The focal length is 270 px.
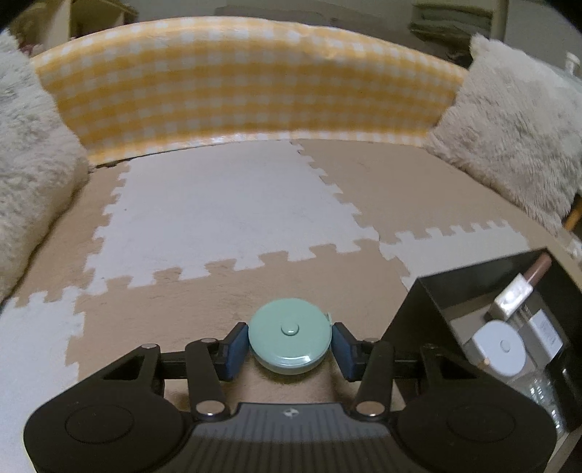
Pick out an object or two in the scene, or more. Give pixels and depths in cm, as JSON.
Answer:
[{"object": "round mint-green tape measure", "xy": [290, 341], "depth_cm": 14.2}, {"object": "yellow checked bolster", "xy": [247, 91], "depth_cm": 36.4}]

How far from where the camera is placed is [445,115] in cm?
46.7

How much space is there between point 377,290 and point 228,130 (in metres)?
0.372

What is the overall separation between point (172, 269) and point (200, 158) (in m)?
0.239

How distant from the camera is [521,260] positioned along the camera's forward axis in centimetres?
17.4

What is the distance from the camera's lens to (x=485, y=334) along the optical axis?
0.551 ft

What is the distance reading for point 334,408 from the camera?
6.1 centimetres

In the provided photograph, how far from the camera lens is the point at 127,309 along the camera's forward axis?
0.606ft

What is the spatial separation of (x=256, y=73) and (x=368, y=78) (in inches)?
7.80

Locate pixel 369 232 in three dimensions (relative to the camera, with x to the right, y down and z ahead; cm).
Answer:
(8.3, -3.5, 27.6)

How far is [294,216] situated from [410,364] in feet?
0.708

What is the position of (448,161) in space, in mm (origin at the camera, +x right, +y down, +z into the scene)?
(344, -226, 486)

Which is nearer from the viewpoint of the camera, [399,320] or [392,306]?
[399,320]

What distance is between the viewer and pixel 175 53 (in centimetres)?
27.1

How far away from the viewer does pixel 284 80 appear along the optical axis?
1.180 ft

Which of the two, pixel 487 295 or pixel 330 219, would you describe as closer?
pixel 487 295

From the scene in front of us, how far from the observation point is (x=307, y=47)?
0.316 meters

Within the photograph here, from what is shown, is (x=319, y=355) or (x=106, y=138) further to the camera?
(x=106, y=138)
